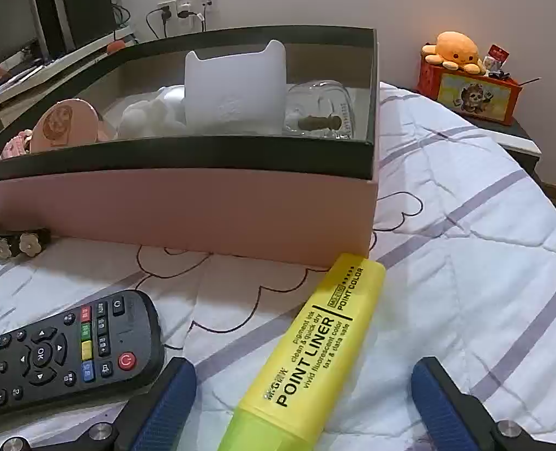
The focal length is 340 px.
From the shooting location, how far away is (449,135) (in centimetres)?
21.7

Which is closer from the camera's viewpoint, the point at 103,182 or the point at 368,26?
the point at 103,182

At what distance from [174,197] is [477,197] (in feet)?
0.512

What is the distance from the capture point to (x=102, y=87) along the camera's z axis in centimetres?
31.0

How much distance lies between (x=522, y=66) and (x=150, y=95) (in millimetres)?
1324

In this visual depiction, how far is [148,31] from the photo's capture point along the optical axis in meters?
1.140

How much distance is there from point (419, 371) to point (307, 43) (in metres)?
0.290

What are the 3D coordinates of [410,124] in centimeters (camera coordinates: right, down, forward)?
(9.7, -7.8, 23.1)

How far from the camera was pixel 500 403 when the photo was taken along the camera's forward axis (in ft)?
0.277

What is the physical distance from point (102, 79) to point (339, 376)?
0.366 metres

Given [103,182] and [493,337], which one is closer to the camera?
[493,337]

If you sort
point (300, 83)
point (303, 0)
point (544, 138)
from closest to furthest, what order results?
point (300, 83)
point (303, 0)
point (544, 138)

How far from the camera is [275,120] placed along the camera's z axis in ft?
0.508

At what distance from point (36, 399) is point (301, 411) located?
0.104 m

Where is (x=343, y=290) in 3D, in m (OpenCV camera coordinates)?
(0.023, 0.022, 0.114)

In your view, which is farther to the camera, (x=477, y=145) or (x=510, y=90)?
(x=510, y=90)

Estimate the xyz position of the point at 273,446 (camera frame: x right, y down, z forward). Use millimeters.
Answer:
(-2, 59, 76)

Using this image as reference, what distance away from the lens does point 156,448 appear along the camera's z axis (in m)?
0.070

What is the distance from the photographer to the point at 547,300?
0.112 metres

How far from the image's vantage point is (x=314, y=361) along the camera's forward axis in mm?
95

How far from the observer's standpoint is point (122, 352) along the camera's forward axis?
0.109 m

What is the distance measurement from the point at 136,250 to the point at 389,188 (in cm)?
13.5

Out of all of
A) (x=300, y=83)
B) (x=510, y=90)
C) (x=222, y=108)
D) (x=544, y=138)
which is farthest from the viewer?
(x=544, y=138)
